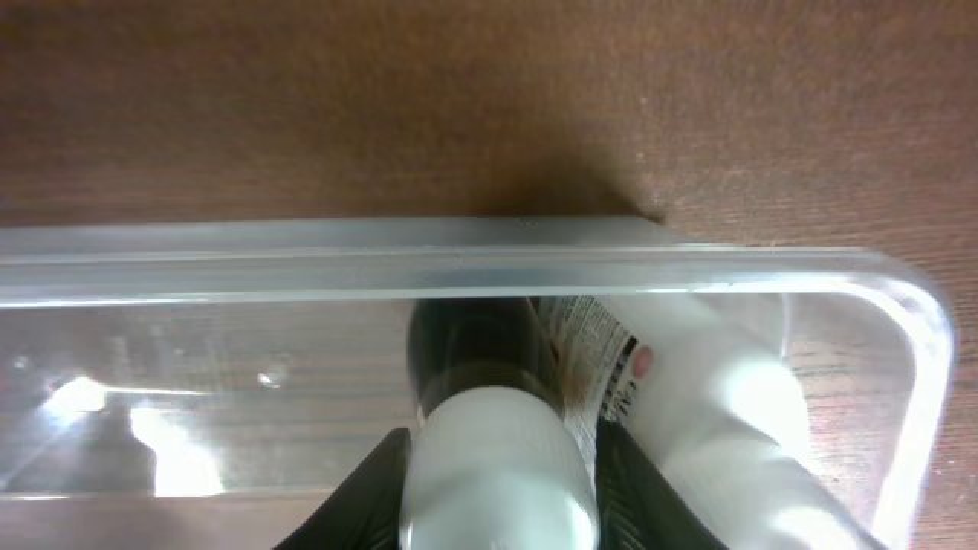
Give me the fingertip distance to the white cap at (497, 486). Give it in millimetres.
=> about 26 millimetres
